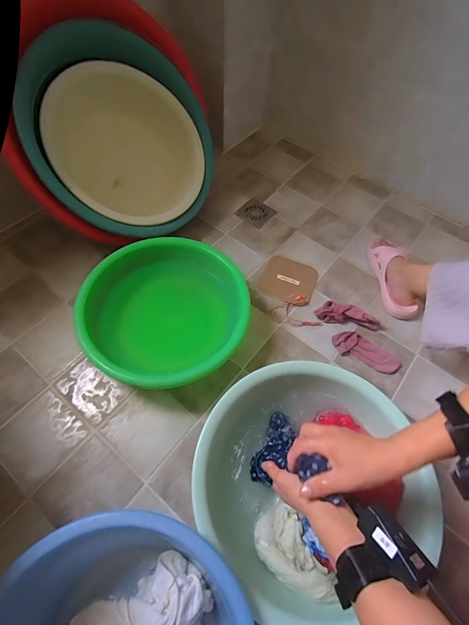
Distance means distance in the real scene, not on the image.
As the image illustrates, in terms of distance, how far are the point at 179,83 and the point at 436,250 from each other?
2.898 feet

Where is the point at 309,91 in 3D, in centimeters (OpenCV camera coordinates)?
(25.0, -73.9, 105.2)

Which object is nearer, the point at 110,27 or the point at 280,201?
the point at 110,27

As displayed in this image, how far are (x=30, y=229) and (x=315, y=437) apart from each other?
93.6cm

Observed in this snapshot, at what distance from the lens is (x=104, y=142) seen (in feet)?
2.681

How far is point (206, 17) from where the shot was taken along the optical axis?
89.3cm

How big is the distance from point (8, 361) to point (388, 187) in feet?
3.919

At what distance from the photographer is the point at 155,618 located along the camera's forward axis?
46.0cm

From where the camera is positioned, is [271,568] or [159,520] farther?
[271,568]

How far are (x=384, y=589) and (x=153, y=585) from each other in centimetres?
36.3

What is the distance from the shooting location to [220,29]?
0.922 m

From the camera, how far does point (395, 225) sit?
0.978 m

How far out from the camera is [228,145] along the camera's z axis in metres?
1.185

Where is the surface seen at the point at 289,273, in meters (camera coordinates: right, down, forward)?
(0.151, -0.109, 0.870)

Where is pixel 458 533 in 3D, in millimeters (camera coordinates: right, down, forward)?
(418, 411, 585)

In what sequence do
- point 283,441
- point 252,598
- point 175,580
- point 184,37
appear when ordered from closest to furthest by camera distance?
point 252,598 → point 175,580 → point 283,441 → point 184,37

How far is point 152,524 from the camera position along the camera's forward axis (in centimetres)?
43.6

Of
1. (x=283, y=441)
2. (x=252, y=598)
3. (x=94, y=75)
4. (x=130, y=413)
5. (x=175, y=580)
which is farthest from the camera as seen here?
(x=94, y=75)

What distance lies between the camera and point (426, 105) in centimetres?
83.7

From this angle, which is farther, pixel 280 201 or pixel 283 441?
pixel 280 201

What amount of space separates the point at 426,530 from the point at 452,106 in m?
0.963

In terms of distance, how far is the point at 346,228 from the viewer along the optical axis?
96.0 centimetres

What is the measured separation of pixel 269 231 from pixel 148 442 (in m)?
0.657
